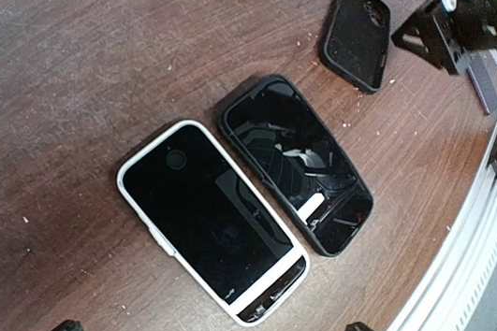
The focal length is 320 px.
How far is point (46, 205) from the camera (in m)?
0.204
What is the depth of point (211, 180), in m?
0.224
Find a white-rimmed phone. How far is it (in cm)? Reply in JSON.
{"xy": [197, 202], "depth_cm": 21.9}
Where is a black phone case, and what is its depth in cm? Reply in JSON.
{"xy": [355, 45], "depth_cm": 29.3}
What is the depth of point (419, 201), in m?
0.288
